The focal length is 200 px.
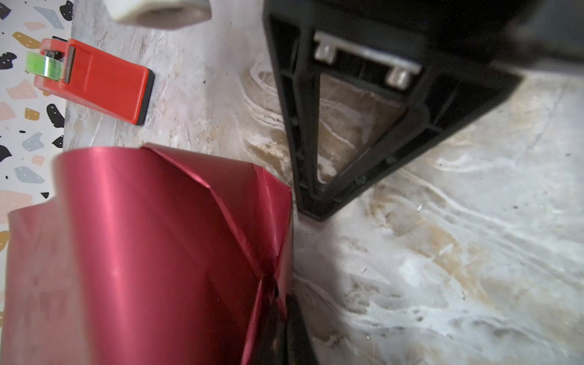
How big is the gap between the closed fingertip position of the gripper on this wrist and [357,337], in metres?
0.042

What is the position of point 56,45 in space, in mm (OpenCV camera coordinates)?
(-250, -150, 221)

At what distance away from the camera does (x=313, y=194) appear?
3.75 inches

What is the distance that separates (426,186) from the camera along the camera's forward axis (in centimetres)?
9.5

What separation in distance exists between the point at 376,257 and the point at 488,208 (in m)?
0.049

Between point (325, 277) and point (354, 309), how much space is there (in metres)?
0.020

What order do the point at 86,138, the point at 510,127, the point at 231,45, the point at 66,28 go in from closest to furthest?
the point at 510,127
the point at 231,45
the point at 86,138
the point at 66,28

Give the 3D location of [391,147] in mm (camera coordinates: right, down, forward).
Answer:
(34, -14, 67)

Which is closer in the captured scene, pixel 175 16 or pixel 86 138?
pixel 175 16

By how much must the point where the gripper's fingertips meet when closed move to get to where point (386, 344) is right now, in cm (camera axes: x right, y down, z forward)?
(4.8, 1.7, 0.4)

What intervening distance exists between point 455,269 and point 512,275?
0.017 m

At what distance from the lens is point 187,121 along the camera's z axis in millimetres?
196

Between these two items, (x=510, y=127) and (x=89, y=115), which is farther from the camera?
(x=89, y=115)

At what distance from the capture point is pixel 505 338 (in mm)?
78

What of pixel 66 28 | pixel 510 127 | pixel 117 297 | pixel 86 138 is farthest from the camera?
pixel 66 28

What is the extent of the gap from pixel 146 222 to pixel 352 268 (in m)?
0.095

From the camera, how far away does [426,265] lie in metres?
0.093

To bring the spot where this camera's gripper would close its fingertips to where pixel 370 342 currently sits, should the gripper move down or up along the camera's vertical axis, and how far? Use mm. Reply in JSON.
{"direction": "down", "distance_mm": 18}

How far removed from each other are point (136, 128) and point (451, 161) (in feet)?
1.013

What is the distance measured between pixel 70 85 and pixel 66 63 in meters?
0.018

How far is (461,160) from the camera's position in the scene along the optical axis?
3.51 inches

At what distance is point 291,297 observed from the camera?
9.0 cm

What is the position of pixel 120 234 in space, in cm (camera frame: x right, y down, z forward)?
(-5.2, 1.2, 6.3)

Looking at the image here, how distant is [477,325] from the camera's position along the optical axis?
8.2cm

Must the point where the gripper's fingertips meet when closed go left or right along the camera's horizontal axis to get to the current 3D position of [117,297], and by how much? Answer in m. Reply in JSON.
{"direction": "left", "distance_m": 0.050}

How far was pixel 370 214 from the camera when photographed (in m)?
0.106

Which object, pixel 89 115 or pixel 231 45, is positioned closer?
pixel 231 45
